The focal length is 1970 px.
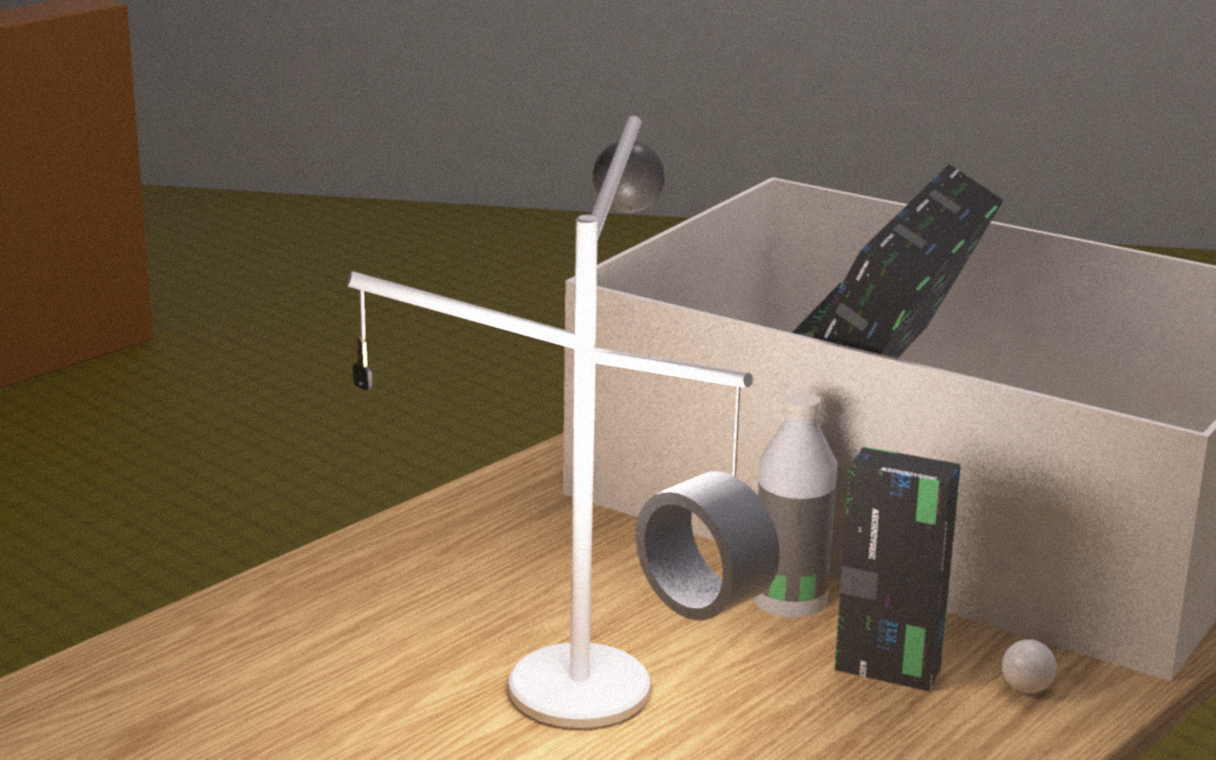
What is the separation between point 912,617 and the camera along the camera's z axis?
5.148 ft

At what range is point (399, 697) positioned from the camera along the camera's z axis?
1565mm

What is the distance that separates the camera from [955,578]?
1.692 m

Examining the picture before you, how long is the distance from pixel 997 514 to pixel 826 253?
53.9 centimetres

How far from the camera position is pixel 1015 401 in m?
1.606

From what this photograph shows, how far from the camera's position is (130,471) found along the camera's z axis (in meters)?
3.344

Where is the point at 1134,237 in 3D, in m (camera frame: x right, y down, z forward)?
(1.215, -0.327, 4.536)

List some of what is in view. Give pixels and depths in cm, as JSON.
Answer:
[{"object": "ball", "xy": [1029, 666], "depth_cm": 156.5}]

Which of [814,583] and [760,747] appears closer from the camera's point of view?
[760,747]

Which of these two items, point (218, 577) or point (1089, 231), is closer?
point (218, 577)

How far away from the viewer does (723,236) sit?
2054 mm

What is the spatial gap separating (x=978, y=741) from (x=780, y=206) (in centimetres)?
77.3

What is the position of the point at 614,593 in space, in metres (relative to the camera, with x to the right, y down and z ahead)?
(0.005, 0.187, 1.728)

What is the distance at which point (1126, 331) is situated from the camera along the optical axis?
1.958 metres

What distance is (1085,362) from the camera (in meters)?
1.993

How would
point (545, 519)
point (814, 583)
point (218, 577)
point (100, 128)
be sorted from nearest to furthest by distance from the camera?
point (814, 583)
point (545, 519)
point (218, 577)
point (100, 128)

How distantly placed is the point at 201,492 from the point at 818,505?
6.010 feet

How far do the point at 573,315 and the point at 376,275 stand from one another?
2484mm
